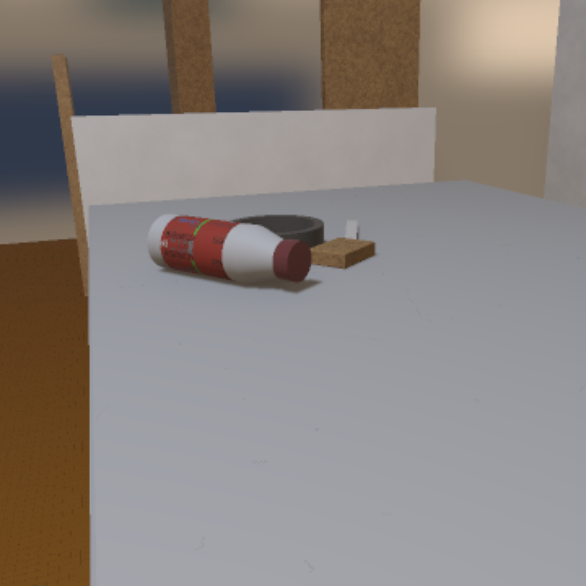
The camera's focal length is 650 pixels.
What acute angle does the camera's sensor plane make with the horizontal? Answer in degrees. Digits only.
72
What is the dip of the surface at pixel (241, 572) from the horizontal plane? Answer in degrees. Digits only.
0
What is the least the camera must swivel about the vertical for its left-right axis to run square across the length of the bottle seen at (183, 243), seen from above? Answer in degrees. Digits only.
53
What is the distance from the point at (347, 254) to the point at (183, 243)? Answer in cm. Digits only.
13.0
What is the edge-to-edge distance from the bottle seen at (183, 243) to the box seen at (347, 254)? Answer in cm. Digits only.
4.4
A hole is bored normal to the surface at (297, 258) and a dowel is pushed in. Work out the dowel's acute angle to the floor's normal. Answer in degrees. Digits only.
88
